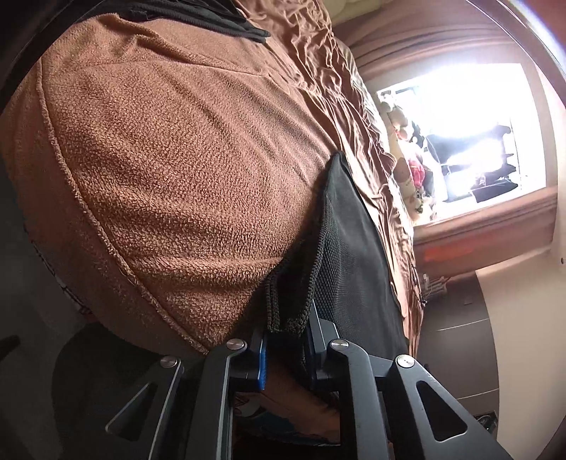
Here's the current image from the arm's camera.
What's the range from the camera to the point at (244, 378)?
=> Around 6.5 centimetres
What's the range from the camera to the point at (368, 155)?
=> Around 66.3 centimetres
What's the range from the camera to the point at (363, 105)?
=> Around 79.9 centimetres
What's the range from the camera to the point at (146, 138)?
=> Around 7.3 centimetres
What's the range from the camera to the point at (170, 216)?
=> Around 7.7 centimetres
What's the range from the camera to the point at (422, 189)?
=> Around 160.5 centimetres
